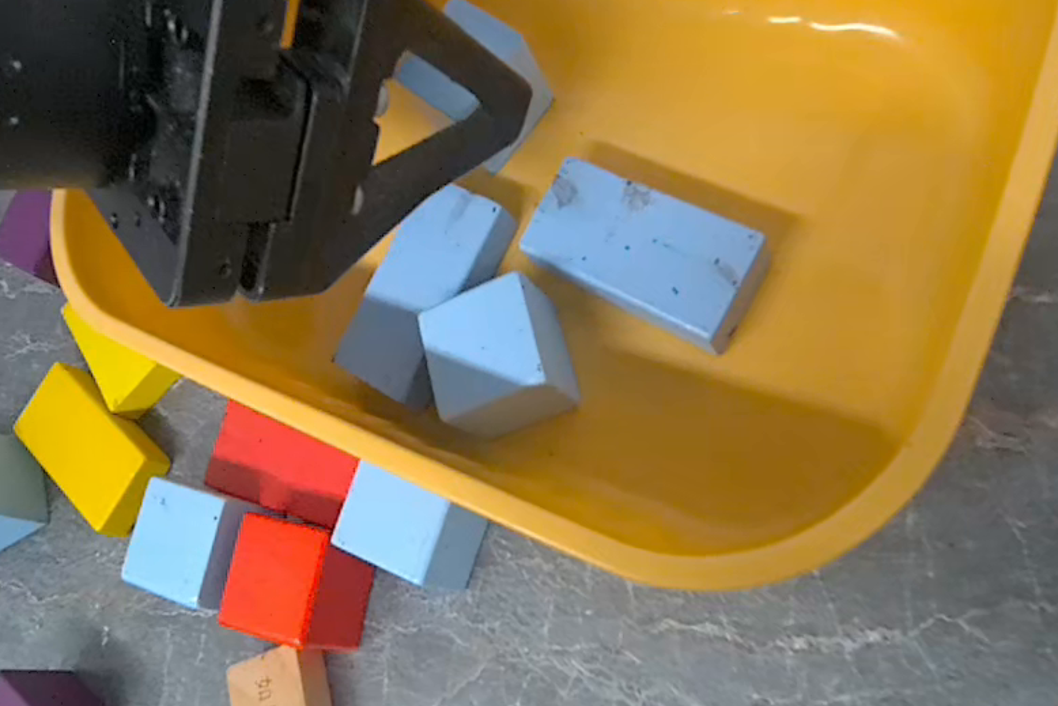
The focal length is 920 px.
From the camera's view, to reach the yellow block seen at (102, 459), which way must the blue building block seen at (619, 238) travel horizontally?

Left.

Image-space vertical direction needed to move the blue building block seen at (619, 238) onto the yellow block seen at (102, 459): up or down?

Down.

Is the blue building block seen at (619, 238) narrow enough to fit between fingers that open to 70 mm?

Yes.

